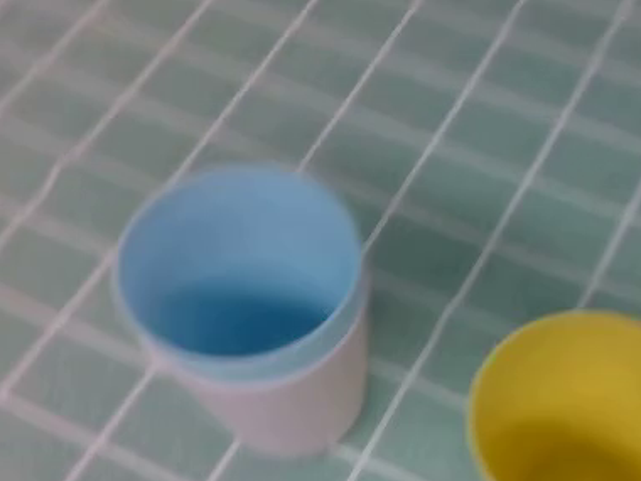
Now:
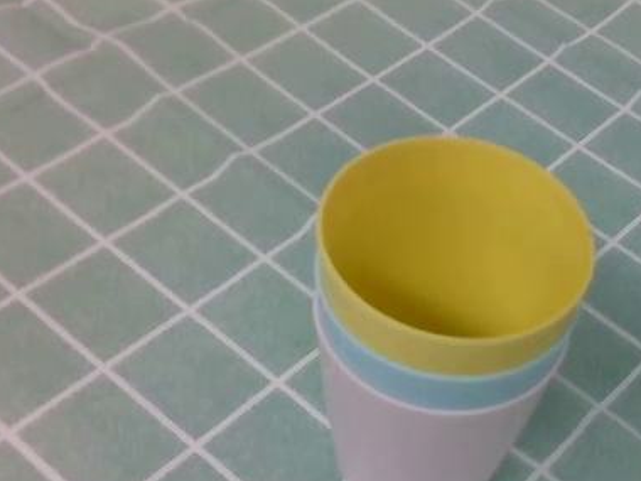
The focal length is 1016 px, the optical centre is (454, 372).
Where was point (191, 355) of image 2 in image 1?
[72, 361]
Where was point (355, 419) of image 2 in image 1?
[208, 403]
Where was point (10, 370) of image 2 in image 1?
out of view
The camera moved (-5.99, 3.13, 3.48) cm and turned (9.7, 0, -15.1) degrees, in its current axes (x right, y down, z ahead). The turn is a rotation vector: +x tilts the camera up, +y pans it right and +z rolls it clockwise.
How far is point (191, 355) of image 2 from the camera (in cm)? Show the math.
Match in image 1: (72, 361)
Lens distortion: small
Without the rotation = (72, 361) rotated by (-9.7, 0, 15.1) degrees = (64, 432)
Shift in x = 64 − 191 = -127 px
Pixels from centre = 64 − 454 = -390 px
Depth = (focal length × move right − pixels from centre × move ahead) / shift = (1016 × (-5.99) − (-390) × 3.48) / (-127) = (-6085.84 − (-1357.2)) / (-127) = -4728.64 / (-127) = 37.2 cm
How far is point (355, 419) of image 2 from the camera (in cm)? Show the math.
Match in image 1: (208, 403)
Lens distortion: small
Without the rotation = (208, 403) rotated by (-9.7, 0, 15.1) degrees = (182, 509)
Shift in x = 182 − 355 = -173 px
Pixels from centre = 182 − 454 = -272 px
Depth = (focal length × move right − pixels from centre × move ahead) / shift = (1016 × (-5.99) − (-272) × 3.48) / (-173) = (-6085.84 − (-946.56)) / (-173) = -5139.28 / (-173) = 29.7 cm
